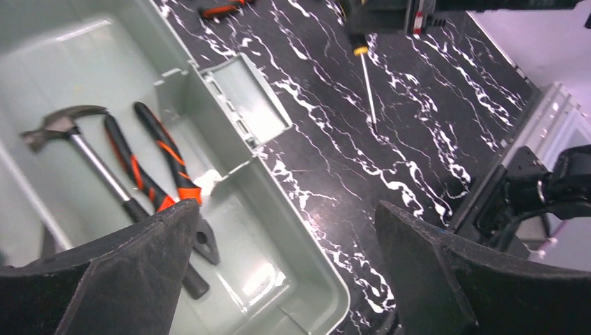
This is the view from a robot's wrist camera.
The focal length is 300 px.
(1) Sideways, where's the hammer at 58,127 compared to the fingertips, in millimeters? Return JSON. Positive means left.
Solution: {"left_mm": 234}
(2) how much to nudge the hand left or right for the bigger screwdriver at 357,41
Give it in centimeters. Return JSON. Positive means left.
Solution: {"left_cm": -8.6}
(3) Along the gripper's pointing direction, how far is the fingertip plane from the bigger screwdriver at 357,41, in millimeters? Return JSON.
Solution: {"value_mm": 279}
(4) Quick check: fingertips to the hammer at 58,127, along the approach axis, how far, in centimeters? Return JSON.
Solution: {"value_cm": 14.6}
